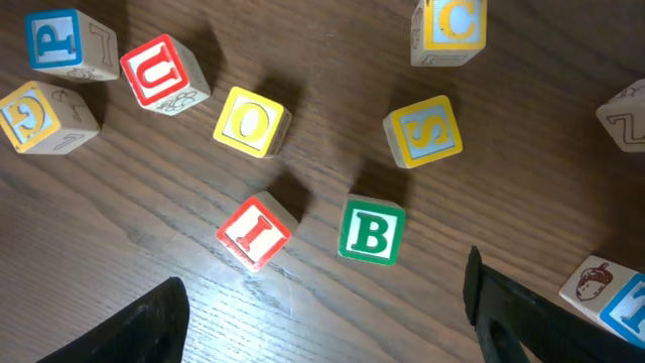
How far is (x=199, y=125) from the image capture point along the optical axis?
0.657 feet

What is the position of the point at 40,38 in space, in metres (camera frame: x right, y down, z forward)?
(-0.148, -0.075, 0.173)

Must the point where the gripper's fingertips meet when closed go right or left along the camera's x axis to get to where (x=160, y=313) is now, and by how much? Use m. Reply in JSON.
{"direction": "left", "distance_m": 0.039}

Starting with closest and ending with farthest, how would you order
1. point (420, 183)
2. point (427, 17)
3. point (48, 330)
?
1. point (427, 17)
2. point (420, 183)
3. point (48, 330)

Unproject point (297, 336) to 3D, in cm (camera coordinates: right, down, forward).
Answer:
(-1.4, 9.8, 20.4)

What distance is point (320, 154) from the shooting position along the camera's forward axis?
0.196 metres

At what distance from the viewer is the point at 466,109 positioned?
189 mm

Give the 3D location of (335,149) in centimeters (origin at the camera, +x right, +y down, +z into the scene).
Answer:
(0.9, -1.8, 19.6)

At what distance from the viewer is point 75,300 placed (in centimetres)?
21.3

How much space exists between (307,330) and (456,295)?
0.093m

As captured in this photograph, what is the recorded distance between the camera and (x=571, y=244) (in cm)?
19.0

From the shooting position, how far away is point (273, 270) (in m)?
0.203

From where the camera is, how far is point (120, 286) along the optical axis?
21.0 cm

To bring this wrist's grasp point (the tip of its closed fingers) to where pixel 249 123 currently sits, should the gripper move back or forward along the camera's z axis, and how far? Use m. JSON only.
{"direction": "forward", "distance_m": 0.073}

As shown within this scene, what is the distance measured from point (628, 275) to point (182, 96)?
0.247 metres

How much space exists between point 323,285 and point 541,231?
0.133 meters

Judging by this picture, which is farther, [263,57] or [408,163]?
[263,57]

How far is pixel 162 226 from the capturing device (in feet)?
0.675

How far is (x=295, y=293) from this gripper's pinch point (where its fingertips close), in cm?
11.4

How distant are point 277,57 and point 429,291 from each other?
168 mm

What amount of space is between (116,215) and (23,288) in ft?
0.272

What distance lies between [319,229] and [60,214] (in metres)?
0.168

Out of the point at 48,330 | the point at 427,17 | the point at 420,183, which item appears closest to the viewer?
the point at 427,17

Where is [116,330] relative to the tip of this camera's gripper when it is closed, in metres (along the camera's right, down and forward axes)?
(-0.040, -0.005, -0.030)

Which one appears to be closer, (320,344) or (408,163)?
(408,163)

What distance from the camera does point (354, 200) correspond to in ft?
0.549
